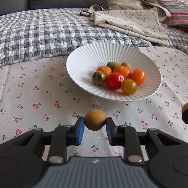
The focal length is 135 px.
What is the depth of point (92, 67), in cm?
31.7
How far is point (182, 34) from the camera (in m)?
0.554
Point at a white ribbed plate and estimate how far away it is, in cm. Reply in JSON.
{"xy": [83, 61], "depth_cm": 31.1}
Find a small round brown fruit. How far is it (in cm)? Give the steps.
Location: (95, 119)
Endpoints: (87, 127), (103, 111)
Size in pixels = √((103 − 87)² + (127 − 111)²) = 23 px
True size ≈ 2.5 cm
Depth = focal length × true size / size in pixels = 135 × 2.5 / 23 = 14.7 cm
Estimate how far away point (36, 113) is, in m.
0.226
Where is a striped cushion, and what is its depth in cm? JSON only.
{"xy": [180, 8], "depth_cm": 51.2}
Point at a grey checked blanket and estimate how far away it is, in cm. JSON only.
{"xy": [25, 35], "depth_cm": 33.7}
